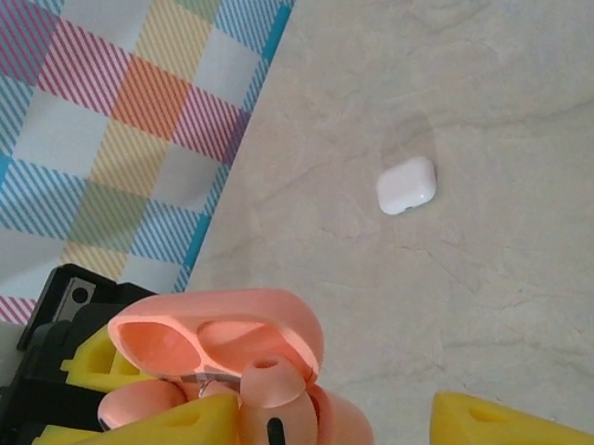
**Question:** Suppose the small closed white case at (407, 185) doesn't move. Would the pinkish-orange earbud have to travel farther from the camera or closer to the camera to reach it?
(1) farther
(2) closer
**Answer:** (1)

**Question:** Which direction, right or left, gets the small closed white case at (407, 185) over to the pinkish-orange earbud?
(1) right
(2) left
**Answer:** (2)

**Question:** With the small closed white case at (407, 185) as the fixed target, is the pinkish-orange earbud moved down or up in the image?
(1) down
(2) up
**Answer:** (2)

